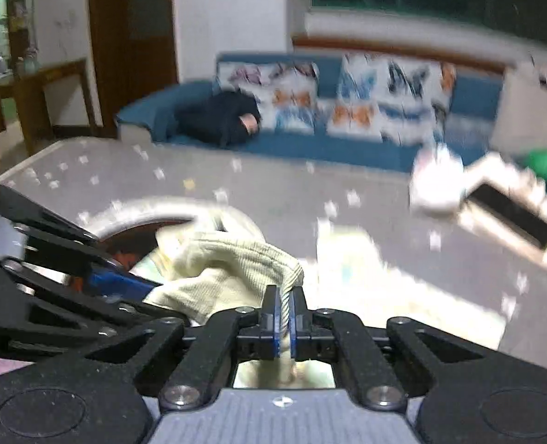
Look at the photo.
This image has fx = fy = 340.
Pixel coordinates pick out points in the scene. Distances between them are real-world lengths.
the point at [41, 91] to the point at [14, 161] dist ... 28.1 inches
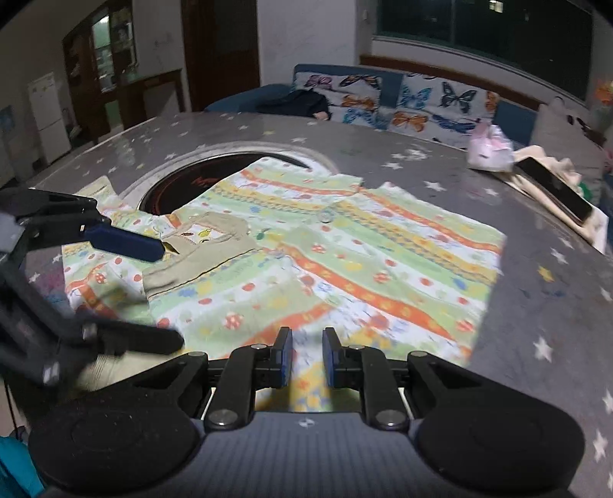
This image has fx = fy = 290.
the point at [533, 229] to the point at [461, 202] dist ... 4.4 inches
